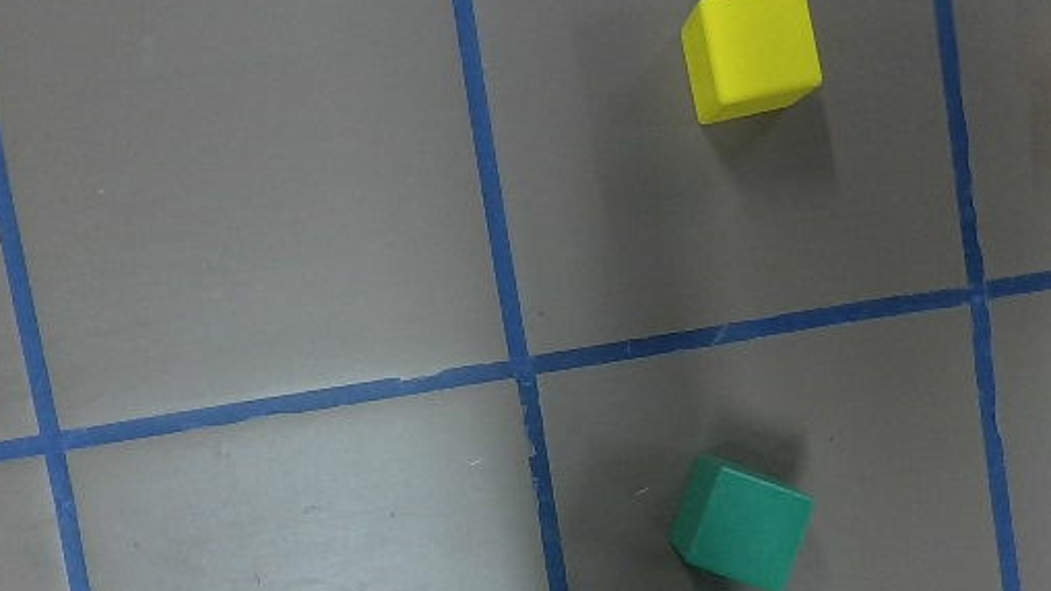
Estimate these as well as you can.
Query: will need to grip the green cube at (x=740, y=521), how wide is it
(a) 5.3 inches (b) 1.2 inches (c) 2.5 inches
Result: c
